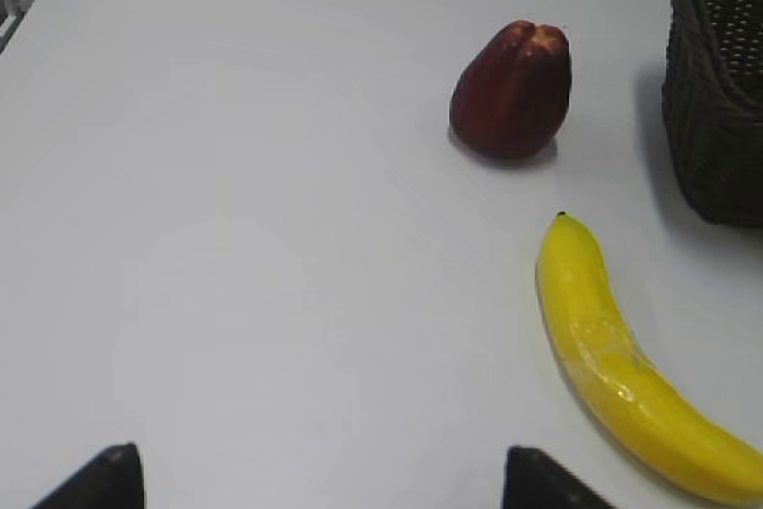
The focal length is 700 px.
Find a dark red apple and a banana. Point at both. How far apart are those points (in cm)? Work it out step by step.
Dark red apple: at (509, 93), depth: about 44.9 cm
Banana: at (635, 381), depth: about 36.8 cm
Offset across the image: about 18.1 cm
Depth offset = 44.9 - 36.8 = 8.1 cm
Total distance = sqrt(offset across the image^2 + depth offset^2) = sqrt(18.1^2 + 8.1^2) = 19.8 cm
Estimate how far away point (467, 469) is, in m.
0.379
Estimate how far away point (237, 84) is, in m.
0.552
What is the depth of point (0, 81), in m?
0.548
